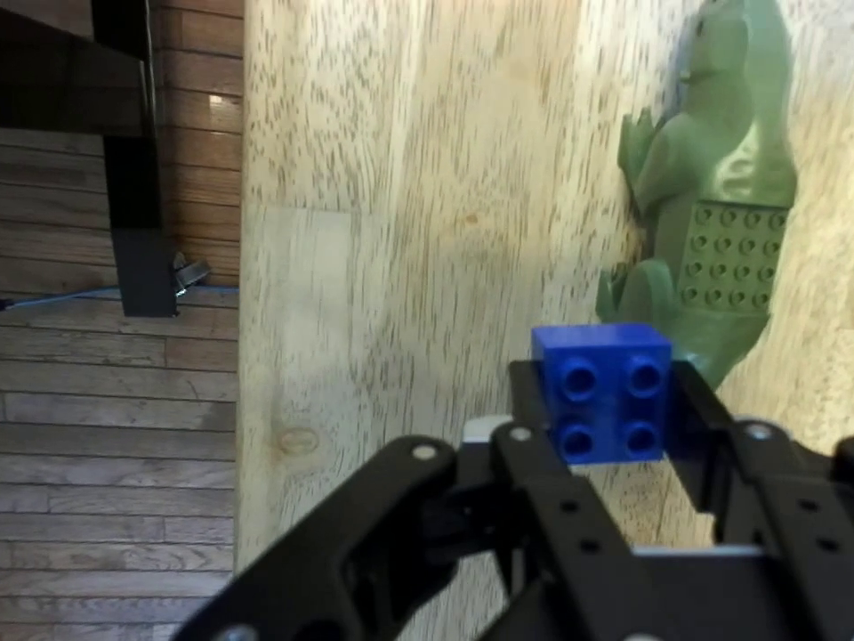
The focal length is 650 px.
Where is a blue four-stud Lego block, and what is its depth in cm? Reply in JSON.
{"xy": [604, 401], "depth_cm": 16.2}
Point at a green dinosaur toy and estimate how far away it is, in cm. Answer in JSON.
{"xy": [713, 189], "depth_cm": 19.3}
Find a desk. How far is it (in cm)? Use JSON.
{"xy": [447, 268], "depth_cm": 24.3}
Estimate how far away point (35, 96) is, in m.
0.616
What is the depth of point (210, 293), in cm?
113.1
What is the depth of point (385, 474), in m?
0.112
